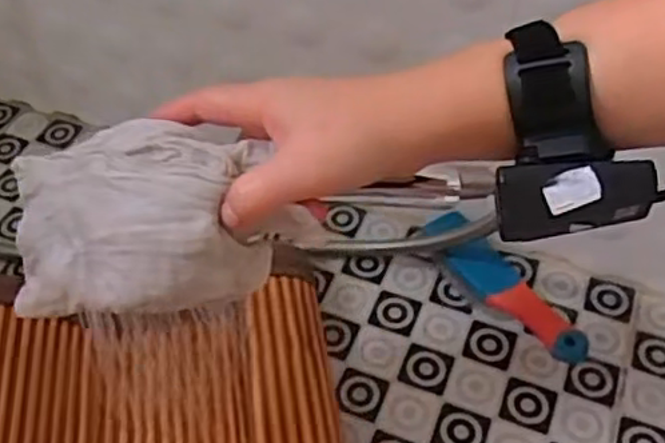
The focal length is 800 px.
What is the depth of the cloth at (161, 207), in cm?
40.1
